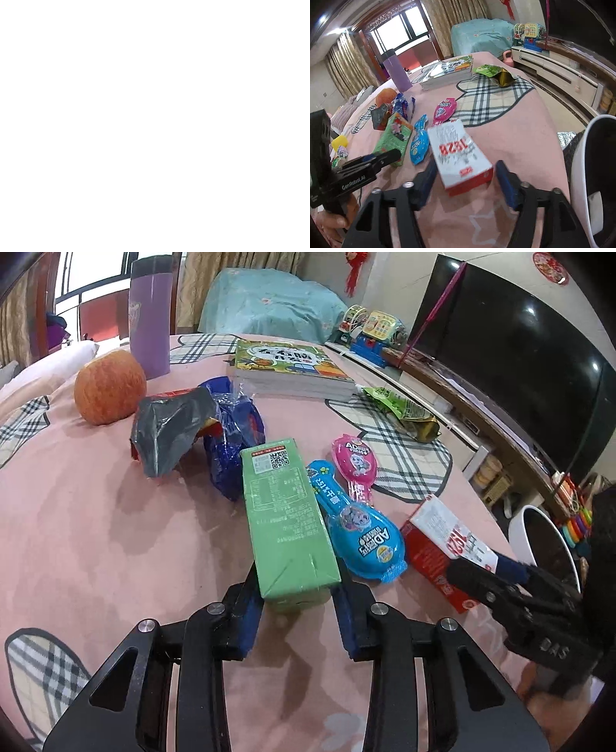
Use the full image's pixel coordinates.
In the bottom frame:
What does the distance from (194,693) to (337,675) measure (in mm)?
89

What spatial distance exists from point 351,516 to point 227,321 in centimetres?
179.5

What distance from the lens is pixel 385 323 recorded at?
3.382 ft

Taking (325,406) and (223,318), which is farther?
(223,318)

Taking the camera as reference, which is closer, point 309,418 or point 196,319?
point 309,418

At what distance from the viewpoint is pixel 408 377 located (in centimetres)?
100.0

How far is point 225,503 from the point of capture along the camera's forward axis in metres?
0.159

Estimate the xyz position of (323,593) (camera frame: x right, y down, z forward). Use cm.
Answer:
(1.2, 3.9, 10.0)

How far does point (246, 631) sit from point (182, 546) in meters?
0.083

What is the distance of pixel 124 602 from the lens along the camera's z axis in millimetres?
101

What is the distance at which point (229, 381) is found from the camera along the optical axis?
16.5 centimetres

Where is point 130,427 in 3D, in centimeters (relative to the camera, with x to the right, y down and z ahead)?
(-16.8, -7.8, 18.8)

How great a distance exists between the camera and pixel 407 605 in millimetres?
135

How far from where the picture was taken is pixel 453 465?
10.07 inches

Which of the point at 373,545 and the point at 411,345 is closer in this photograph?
the point at 373,545

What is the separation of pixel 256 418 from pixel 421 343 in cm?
141.0

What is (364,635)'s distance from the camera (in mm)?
68
